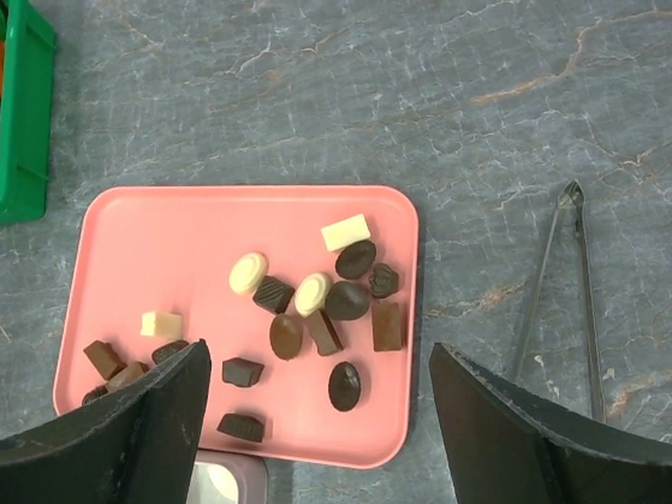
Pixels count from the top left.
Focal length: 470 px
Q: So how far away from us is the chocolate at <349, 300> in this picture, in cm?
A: Roughly 36 centimeters from the viewpoint.
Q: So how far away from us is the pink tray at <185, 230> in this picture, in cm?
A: Roughly 42 centimeters from the viewpoint.
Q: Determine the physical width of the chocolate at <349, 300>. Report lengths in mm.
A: The chocolate at <349, 300>: about 33 millimeters.
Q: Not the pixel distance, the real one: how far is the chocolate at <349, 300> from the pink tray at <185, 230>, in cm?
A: Around 17 centimeters.
